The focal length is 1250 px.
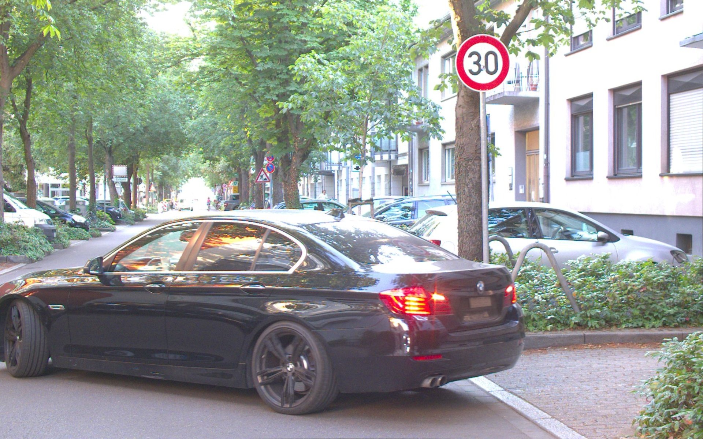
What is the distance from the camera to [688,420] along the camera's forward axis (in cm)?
651

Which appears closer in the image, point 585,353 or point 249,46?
point 585,353

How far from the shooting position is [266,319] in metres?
8.87

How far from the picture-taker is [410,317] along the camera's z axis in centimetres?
843

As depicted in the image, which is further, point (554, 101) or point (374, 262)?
point (554, 101)

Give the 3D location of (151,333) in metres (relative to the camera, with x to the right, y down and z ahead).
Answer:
(-1.53, 0.91, 9.66)

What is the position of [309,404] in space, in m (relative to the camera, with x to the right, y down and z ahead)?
(-0.27, 1.31, 8.68)

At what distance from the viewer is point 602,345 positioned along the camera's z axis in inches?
487

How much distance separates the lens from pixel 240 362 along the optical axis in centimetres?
903

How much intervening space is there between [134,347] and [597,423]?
3.57 meters

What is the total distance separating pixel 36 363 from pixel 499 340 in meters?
4.01

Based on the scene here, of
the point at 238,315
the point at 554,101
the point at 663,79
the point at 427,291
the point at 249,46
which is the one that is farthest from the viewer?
the point at 249,46

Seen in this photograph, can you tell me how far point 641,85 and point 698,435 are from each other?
20847mm

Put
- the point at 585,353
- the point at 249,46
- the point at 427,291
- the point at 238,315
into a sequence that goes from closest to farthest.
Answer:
the point at 427,291 < the point at 238,315 < the point at 585,353 < the point at 249,46

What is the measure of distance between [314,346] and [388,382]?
56cm

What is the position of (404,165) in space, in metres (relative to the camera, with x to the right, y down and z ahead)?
(2.55, -2.29, 58.12)

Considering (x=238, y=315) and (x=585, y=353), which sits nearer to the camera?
(x=238, y=315)

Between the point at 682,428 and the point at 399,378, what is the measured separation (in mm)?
2100

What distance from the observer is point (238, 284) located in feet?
30.2

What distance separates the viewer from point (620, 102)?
27.3 metres

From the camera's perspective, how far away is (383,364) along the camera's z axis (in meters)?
8.39

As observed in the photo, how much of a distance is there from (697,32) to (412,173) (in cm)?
3712

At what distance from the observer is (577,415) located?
29.3 ft
